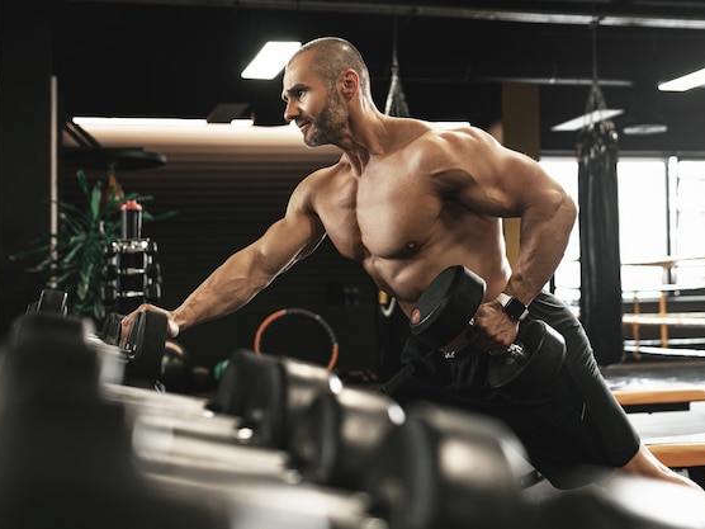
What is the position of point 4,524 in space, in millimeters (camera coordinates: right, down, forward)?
(-80, 60, 210)

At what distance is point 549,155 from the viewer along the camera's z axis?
11787mm

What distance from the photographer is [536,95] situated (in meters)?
9.50

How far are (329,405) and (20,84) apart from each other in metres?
6.33

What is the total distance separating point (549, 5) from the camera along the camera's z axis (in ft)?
22.9

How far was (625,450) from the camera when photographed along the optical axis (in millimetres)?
2043

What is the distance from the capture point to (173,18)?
7.04 m

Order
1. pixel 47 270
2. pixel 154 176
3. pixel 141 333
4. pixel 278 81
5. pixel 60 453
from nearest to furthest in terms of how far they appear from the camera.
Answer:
pixel 60 453 < pixel 141 333 < pixel 47 270 < pixel 278 81 < pixel 154 176

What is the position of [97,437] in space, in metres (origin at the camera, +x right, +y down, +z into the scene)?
(-0.07, 0.05, 0.25)

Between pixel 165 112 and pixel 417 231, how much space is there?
20.9 feet

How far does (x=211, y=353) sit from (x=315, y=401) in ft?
29.7

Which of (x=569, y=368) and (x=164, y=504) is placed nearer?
(x=164, y=504)

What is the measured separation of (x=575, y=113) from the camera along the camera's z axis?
1094cm

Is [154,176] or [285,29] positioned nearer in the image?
[285,29]

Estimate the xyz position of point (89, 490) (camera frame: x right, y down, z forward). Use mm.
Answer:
(-67, 57, 230)

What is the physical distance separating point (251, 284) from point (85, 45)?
5671 mm

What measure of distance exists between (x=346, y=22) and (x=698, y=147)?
6.79 metres

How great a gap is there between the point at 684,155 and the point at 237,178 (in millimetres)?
6187

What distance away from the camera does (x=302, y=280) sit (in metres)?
9.69

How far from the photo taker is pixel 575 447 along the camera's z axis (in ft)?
6.88

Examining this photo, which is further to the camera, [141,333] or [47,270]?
[47,270]

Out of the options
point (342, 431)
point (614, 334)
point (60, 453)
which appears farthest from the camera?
point (614, 334)

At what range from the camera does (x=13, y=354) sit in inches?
13.0
